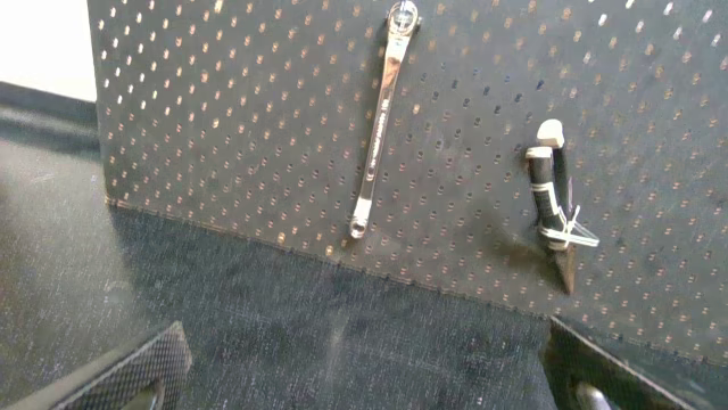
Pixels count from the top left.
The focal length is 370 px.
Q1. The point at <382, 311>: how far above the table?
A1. It's 0.0 cm up.

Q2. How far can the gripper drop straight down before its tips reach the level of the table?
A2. The drop is 16.3 cm.

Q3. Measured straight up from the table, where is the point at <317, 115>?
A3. It's 14.4 cm up.

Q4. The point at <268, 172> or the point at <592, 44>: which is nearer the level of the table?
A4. The point at <268, 172> is lower.

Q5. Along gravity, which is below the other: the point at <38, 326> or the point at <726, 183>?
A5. The point at <38, 326> is lower.

